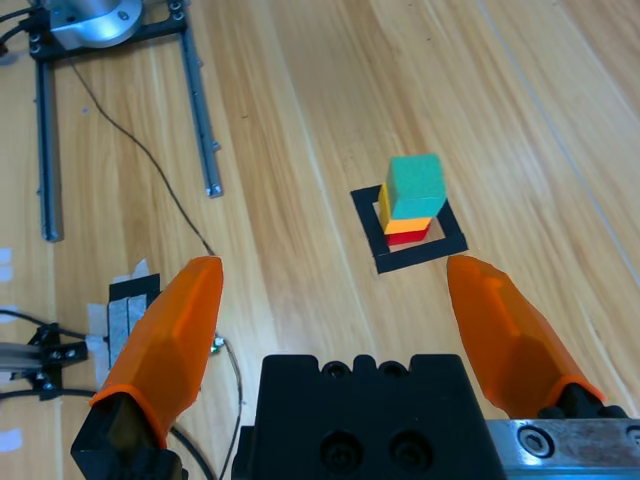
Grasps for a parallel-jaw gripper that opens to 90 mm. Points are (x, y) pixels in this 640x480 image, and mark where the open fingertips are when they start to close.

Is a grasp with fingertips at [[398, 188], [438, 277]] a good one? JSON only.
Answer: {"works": false, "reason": "finger_hits_object"}

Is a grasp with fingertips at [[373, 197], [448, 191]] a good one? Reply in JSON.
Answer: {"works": true}

